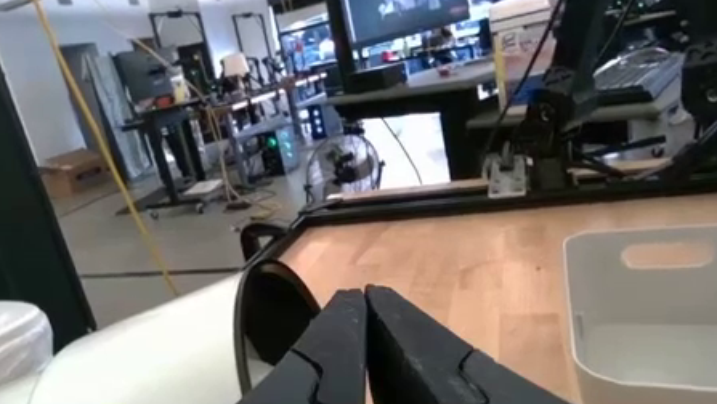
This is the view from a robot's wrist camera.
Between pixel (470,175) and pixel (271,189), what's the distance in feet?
Roughly 11.3 ft.

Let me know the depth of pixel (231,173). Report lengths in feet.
Roughly 15.9 ft.

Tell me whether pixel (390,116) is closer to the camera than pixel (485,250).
No.

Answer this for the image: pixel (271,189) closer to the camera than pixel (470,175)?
No.

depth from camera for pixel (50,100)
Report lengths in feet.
Roughly 15.9 ft.

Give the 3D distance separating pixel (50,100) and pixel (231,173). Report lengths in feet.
Roughly 6.5 ft.

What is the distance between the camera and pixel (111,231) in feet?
Roughly 13.9 ft.

